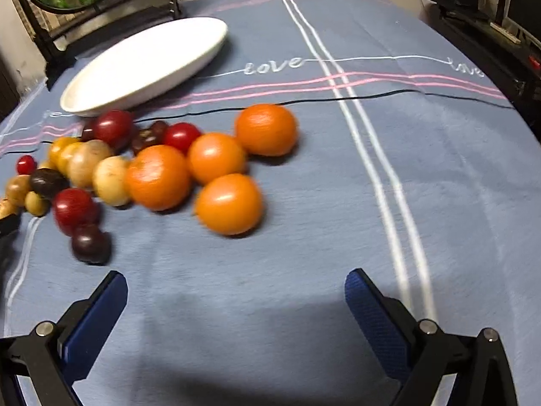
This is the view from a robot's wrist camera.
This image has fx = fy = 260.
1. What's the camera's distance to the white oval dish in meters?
0.346 m
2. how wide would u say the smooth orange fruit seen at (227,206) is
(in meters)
0.038 m
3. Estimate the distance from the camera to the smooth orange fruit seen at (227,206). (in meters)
0.142 m
